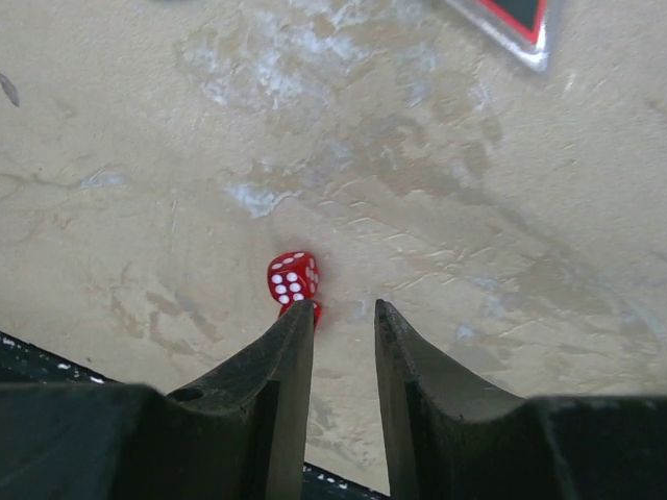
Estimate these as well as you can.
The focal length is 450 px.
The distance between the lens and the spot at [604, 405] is 1.3 inches.
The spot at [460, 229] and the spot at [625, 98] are 2.9 inches apart.
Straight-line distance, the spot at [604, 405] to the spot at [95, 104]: 8.2 inches.
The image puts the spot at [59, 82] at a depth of 7.4 inches.
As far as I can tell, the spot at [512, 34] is 5.6 inches from the camera.
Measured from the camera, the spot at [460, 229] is 7.2 inches away.
